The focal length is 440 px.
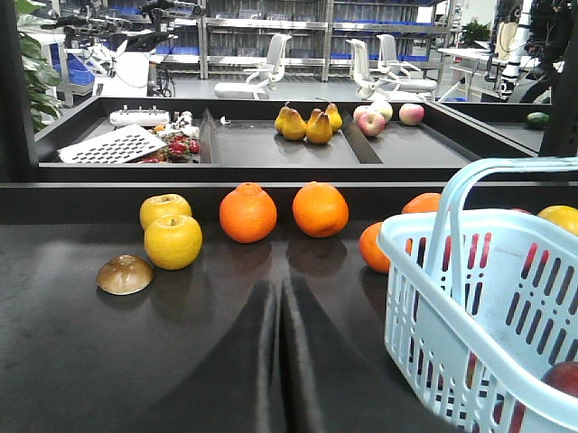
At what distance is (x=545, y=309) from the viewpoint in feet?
1.531

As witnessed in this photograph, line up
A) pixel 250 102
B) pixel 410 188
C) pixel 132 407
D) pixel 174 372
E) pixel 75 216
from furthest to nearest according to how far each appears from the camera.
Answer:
pixel 250 102, pixel 410 188, pixel 75 216, pixel 174 372, pixel 132 407

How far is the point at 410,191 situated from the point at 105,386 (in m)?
0.587

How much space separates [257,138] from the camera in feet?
4.309

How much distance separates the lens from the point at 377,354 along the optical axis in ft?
1.606

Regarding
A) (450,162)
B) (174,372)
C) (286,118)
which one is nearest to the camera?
(174,372)

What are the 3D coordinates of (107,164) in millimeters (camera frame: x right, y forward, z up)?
(-324, 852, 62)

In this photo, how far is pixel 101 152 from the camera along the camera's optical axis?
1048mm

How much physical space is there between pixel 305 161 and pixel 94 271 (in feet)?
2.045

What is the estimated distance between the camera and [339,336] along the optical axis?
3.49 inches

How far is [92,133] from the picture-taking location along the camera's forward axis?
50.55 inches

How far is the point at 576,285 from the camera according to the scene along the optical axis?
1.417 feet

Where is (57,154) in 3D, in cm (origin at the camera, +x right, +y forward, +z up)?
(-53.0, 107.8, 10.2)

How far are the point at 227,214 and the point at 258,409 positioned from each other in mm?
643

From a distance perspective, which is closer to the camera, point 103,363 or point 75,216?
point 103,363

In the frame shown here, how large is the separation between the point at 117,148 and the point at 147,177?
25.0 centimetres

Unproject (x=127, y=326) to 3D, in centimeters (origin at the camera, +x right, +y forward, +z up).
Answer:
(-17.4, 51.8, -14.9)

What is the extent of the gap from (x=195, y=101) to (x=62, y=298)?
1004 mm

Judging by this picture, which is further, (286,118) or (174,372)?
(286,118)

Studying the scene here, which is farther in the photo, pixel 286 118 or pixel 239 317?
pixel 286 118

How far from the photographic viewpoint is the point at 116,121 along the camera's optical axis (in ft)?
4.207

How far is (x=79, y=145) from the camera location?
3.581 ft

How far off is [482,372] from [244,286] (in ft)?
1.116
